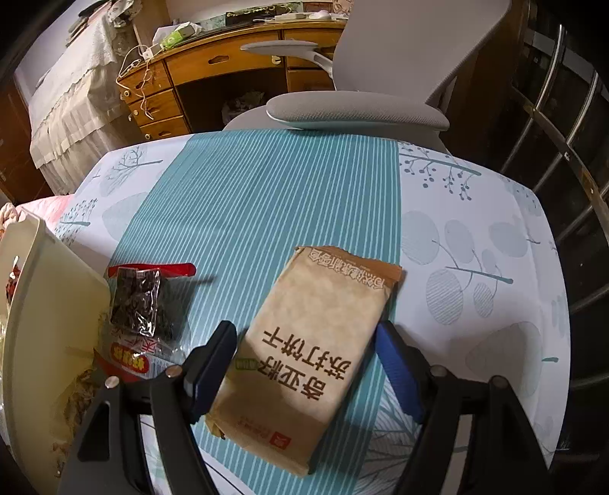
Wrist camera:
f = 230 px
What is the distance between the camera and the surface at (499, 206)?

15.7cm

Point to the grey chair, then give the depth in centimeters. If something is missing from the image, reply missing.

(358, 110), 19.1cm

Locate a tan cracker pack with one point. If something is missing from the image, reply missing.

(316, 343)

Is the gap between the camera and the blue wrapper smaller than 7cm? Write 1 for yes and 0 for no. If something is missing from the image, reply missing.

missing

